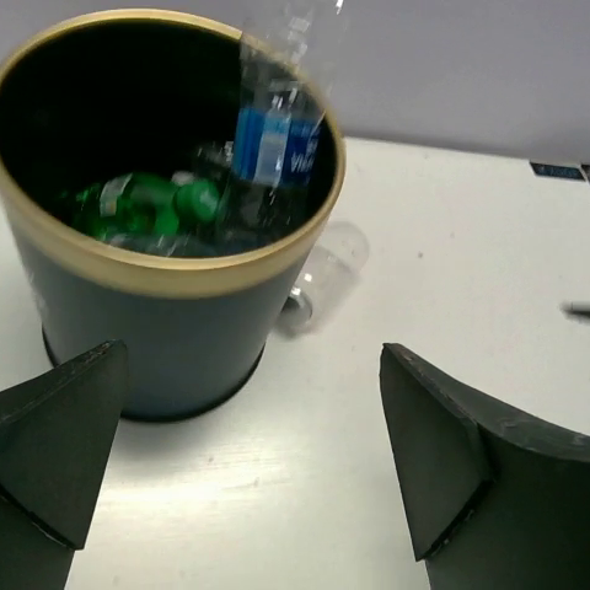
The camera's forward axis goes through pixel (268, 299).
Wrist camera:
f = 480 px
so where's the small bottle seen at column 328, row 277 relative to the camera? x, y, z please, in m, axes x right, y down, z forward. 0.068, -0.025, 0.544
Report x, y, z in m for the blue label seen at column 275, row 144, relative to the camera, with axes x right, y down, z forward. 0.005, -0.100, 0.312
